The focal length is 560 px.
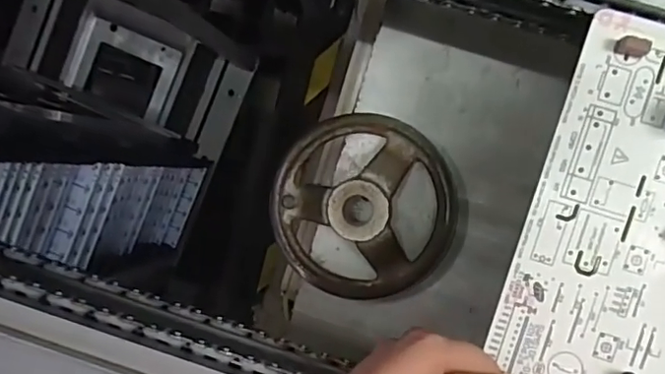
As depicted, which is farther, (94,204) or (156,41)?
(156,41)

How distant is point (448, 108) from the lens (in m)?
0.294

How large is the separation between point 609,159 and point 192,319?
17.4 cm

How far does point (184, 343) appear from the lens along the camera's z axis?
0.209m

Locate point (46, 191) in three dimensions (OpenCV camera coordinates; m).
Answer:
(-0.230, 0.004, 0.467)

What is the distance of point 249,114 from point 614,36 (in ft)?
2.165

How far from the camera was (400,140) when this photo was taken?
0.288m

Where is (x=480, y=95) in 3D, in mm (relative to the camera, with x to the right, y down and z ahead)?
(78, -48, 291)

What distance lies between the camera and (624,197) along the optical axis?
18.4 centimetres

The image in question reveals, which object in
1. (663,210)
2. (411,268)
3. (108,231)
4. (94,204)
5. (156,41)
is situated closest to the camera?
(663,210)

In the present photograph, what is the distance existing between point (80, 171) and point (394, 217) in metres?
0.321

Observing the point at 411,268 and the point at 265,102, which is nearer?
the point at 411,268

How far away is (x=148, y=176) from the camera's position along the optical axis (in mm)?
637

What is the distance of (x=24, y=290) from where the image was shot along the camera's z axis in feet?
0.707

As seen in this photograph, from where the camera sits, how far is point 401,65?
0.972 feet

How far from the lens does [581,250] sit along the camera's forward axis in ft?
0.613

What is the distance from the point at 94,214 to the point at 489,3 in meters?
0.428

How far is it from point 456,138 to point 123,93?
0.745 m

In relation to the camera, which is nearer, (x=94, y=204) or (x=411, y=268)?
(x=411, y=268)

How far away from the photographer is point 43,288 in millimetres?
215

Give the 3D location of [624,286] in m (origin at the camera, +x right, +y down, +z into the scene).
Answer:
(0.100, 0.034, 0.185)

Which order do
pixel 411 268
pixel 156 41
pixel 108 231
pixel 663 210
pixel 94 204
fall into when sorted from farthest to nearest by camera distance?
pixel 156 41 > pixel 108 231 > pixel 94 204 > pixel 411 268 > pixel 663 210

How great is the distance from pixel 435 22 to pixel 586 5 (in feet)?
0.376
